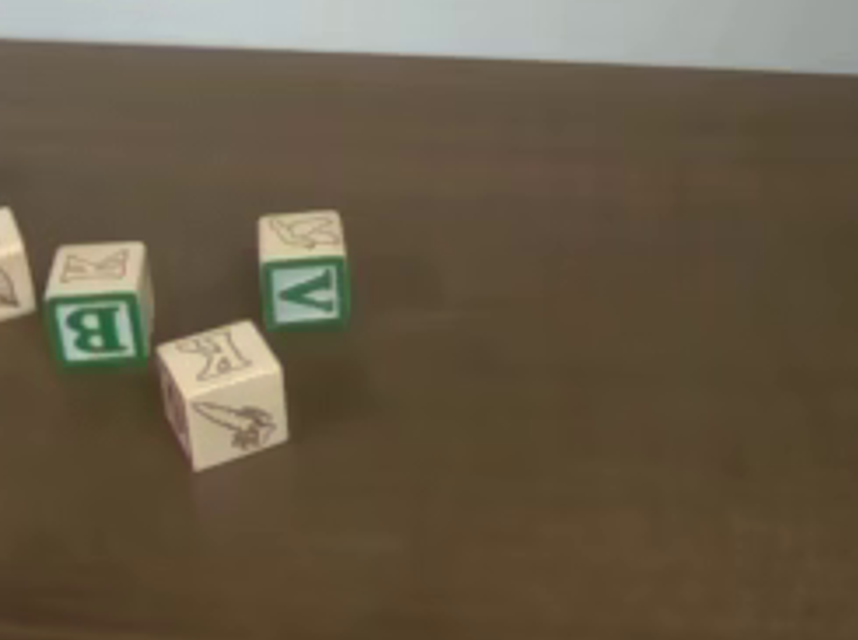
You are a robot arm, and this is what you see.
Quick check: is the pale block @ (222, 393) narrow enough for fingers that open to 10 mm? Yes or no?
No
Right or left: which way would the pale block @ (222, 393) need to move to be horizontally centred in the frame?
Right
